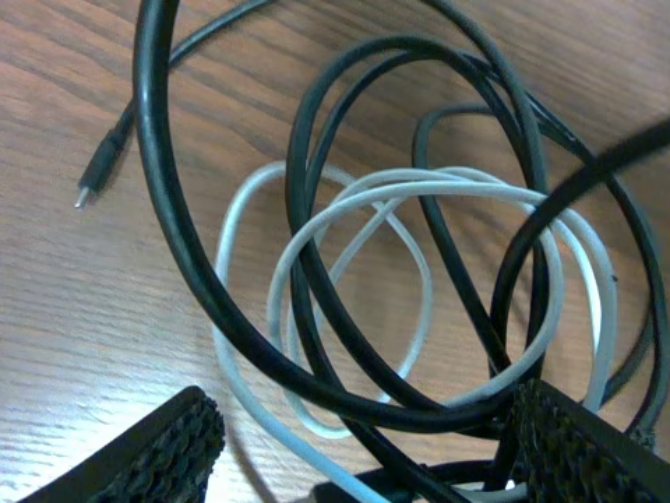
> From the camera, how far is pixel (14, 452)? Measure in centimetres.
17.4 centimetres
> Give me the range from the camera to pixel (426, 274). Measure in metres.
0.214 metres
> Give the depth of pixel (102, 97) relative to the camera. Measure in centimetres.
18.4 centimetres
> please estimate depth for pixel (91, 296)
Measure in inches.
7.1 inches
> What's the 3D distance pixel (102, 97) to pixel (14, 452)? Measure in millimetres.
138 millimetres
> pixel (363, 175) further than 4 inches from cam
yep
